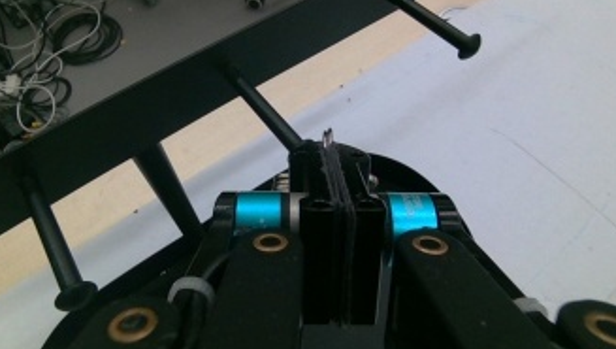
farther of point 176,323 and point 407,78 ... point 407,78
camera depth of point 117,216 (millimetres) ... 306
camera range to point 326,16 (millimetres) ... 139
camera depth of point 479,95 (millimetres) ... 358
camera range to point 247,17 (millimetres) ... 1356
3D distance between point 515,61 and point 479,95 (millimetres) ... 57
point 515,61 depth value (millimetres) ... 377
